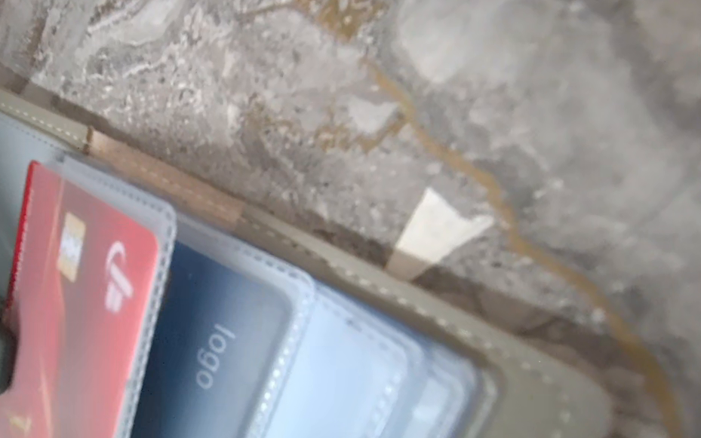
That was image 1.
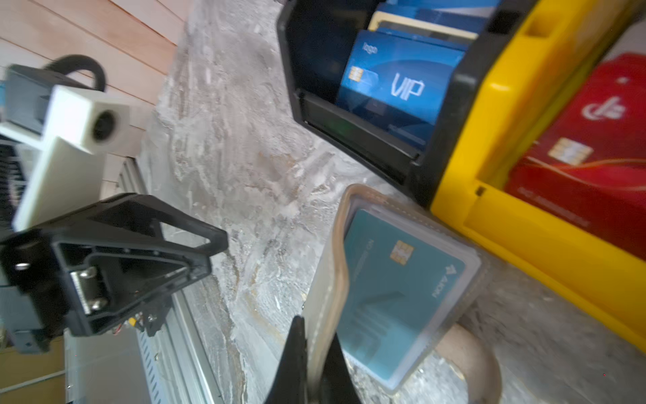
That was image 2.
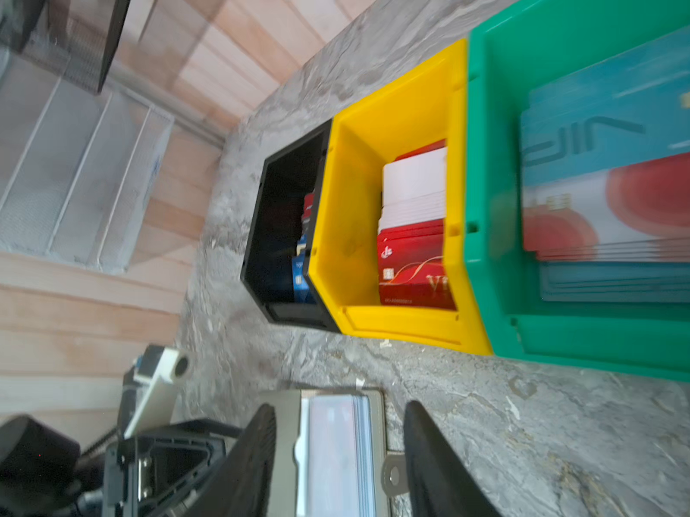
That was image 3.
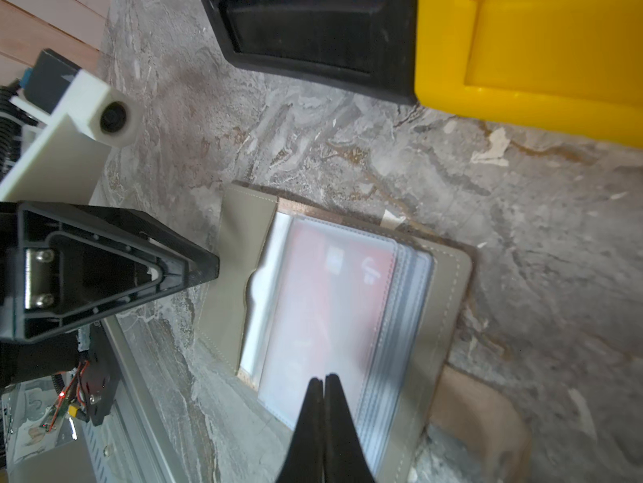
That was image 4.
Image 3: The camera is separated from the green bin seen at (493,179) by 156mm.
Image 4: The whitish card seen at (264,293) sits 158mm from the camera.
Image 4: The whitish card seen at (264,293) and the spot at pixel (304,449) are 100mm apart.
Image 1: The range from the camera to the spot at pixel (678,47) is 80mm.
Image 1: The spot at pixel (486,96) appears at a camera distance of 85mm.
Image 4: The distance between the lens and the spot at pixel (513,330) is 93mm.
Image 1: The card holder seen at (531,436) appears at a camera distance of 74mm.
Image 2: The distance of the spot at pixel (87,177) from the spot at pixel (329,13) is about 196mm.
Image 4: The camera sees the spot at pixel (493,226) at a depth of 98mm.
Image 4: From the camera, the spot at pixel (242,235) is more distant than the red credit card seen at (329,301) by 45mm.
